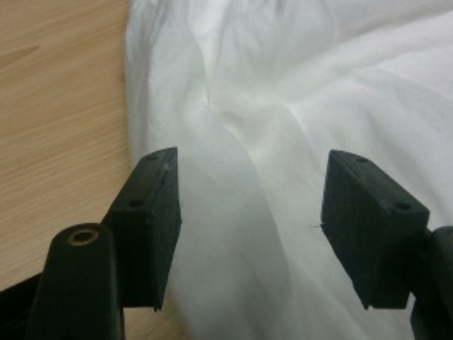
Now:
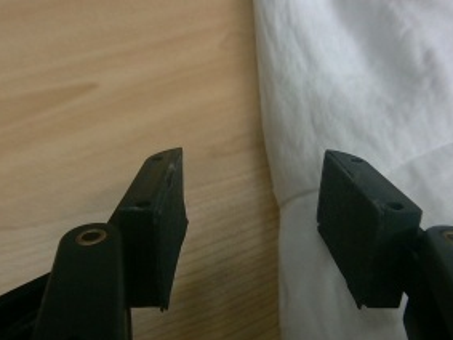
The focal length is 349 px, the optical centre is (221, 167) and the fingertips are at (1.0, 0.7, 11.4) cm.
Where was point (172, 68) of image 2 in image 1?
[93, 28]
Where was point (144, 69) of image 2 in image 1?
[73, 31]
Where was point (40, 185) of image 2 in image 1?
out of view
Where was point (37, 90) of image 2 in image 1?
out of view
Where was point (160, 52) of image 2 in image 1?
[85, 18]
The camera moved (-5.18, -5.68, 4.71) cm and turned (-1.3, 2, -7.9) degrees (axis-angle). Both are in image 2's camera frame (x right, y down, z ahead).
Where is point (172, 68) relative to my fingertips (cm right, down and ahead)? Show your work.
Same point in image 1: (93, 28)
Lens distortion: small
Corrected for the turn = (93, 28) rotated by (1.3, -2, 7.9) degrees = (99, -1)
Shift in x = 99 - 172 = -73 px
Pixels from centre = 99 - 221 = -122 px
Depth = (focal length * move right - pixels from centre * move ahead) / shift = (349 * (-5.18) - (-122) * 4.71) / (-73) = (-1807.82 - (-574.62)) / (-73) = -1233.2 / (-73) = 16.9 cm
Right of the camera = (x - centre x) * depth / focal length = (172 - 221) * 16.9 / 349 = -2.4 cm
Down from the camera = (y - centre y) * depth / focal length = (68 - 167) * 16.9 / 349 = -4.8 cm
Offset = (right, down, depth) - fingertips = (-2.4, -4.8, 16.9) - (1.0, 0.7, 11.4) = (-3.4, -5.5, 5.5) cm
Between the fingers? no
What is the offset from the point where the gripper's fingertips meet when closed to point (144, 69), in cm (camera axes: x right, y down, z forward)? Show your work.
Same point in image 1: (73, 31)
Lens distortion: small
Corrected for the turn = (73, 31) rotated by (1.3, -2, 7.9) degrees = (78, -1)
Shift in y = -1 - 69 = -70 px
Pixels from centre = -1 - 167 = -168 px
Depth = (focal length * move down - pixels from centre * move ahead) / shift = (349 * (-5.68) - (-168) * 4.71) / (-70) = (-1982.32 - (-791.28)) / (-70) = -1191.04 / (-70) = 17.0 cm
Right of the camera = (x - centre x) * depth / focal length = (144 - 221) * 17.0 / 349 = -3.8 cm
Down from the camera = (y - centre y) * depth / focal length = (69 - 167) * 17.0 / 349 = -4.8 cm
Offset = (right, down, depth) - fingertips = (-3.8, -4.8, 17.0) - (1.0, 0.7, 11.4) = (-4.8, -5.5, 5.6) cm
Between the fingers? no
